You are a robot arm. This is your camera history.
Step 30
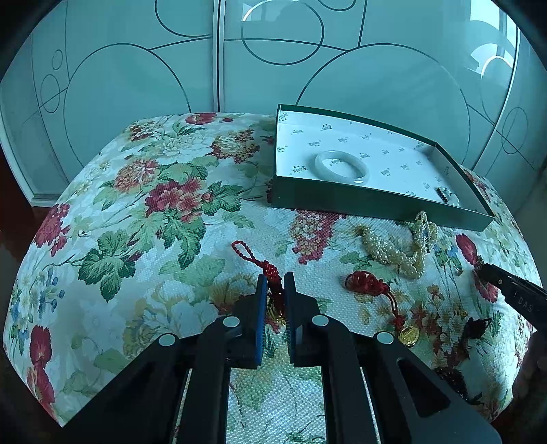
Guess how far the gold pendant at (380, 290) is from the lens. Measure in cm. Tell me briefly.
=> Close to 13.6 cm.
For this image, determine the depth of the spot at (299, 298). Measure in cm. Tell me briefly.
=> About 9.1 cm from the camera.
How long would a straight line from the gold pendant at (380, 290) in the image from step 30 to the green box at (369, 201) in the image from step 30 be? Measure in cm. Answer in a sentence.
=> It comes to 8.2 cm.
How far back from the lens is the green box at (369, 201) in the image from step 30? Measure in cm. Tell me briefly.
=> 17.8 cm.
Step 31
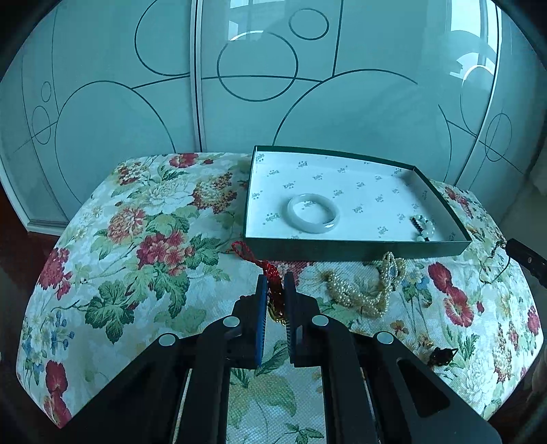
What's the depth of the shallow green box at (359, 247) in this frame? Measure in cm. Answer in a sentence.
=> Its depth is about 20.2 cm.
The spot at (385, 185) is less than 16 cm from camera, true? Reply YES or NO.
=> NO
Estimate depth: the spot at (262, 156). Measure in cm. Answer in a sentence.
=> It's 34.5 cm away.
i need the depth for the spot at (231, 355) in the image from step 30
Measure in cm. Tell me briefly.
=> 6.1 cm.
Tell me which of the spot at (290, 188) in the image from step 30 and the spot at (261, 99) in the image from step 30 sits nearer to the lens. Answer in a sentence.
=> I'd say the spot at (290, 188) in the image from step 30.
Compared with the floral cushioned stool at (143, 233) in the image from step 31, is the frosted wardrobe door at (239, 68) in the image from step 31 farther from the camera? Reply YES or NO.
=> YES
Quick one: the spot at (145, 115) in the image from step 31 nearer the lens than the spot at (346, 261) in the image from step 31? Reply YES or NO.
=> NO
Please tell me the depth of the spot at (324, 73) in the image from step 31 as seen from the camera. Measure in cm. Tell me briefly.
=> About 30.4 cm from the camera.
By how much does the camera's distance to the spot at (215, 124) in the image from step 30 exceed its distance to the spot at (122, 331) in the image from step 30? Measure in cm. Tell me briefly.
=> Close to 20.6 cm.
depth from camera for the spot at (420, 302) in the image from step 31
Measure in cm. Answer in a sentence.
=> I'd say 18.5 cm.
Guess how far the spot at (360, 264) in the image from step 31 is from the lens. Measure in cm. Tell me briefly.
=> Close to 22.0 cm.
